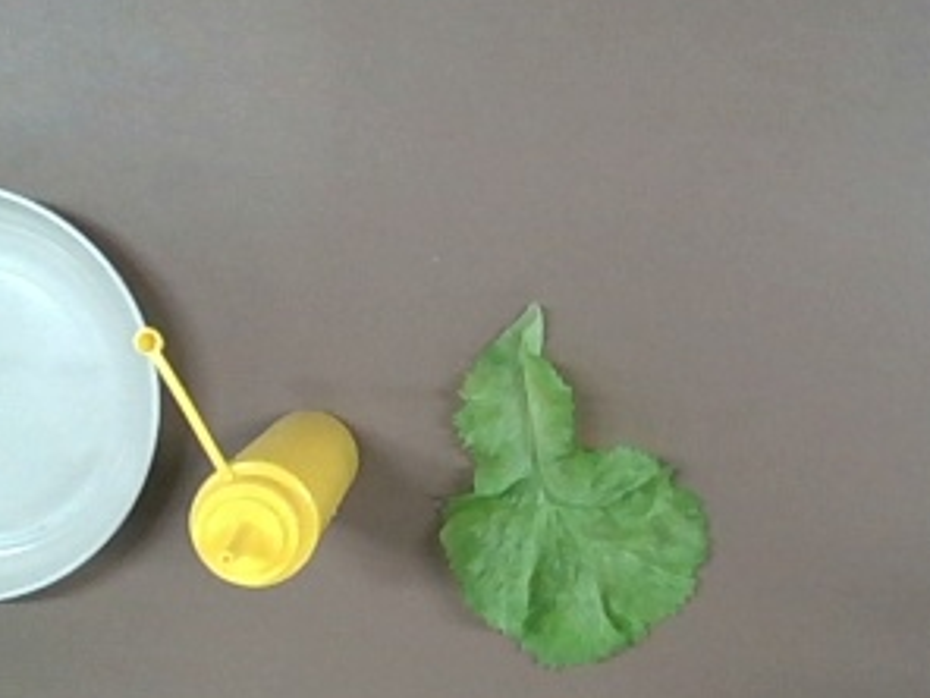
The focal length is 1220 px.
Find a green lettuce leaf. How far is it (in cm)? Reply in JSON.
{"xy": [576, 548], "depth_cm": 56.8}
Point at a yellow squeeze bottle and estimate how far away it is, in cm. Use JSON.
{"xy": [262, 510], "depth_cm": 42.9}
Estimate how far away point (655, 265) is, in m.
0.57
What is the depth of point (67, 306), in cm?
56.9
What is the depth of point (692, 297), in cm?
56.8
